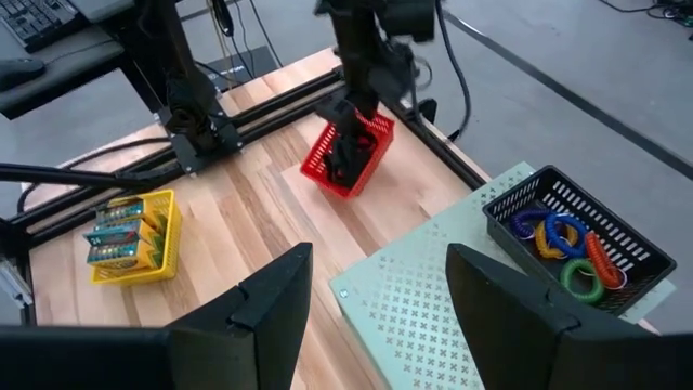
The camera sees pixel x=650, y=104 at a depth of 1.87 m.
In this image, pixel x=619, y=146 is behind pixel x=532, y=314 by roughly 1.67 m.
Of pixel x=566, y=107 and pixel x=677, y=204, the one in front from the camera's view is pixel x=677, y=204.
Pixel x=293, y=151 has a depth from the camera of 0.71 m.
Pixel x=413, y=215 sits 0.61 m from the camera.
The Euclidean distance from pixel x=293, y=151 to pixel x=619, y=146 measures 1.79 m.
